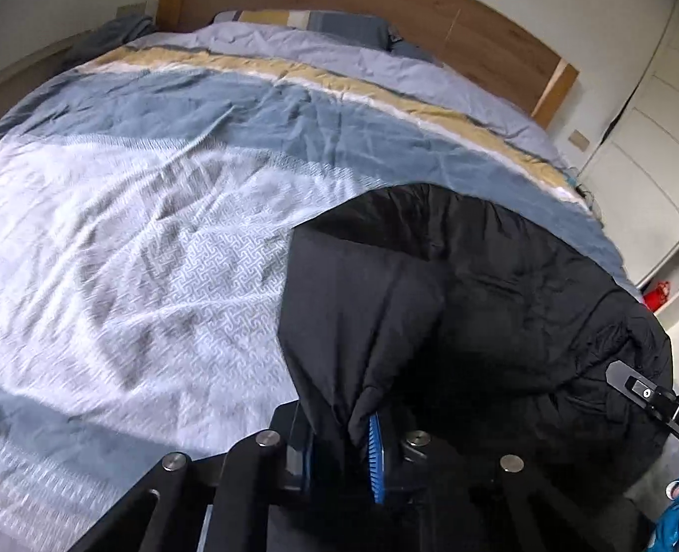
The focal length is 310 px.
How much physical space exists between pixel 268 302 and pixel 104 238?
0.527 ft

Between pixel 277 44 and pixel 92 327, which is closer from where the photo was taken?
pixel 92 327

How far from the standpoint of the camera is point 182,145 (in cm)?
31.9

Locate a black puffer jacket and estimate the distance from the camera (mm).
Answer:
(486, 310), 211 mm

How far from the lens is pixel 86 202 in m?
0.22

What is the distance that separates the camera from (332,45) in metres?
0.78

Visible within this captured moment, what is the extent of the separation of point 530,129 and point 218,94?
41.84 inches

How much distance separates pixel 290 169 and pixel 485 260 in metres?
0.24

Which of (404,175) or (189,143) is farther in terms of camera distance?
(404,175)

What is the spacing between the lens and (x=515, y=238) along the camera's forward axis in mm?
237

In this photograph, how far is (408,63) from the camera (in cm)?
81.4

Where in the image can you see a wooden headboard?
[436,16]

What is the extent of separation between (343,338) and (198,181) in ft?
0.85

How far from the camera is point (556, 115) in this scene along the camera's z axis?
3.808ft

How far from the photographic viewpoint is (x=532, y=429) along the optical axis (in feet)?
0.53

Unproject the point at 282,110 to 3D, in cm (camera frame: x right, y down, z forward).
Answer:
(-9.3, -27.4, 44.8)

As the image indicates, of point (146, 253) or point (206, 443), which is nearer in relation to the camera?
point (206, 443)

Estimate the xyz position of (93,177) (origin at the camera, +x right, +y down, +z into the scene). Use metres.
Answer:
(-0.273, -0.117, 0.247)

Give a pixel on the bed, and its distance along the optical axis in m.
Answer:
(112, 240), 0.208 m

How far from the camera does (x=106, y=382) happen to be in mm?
144
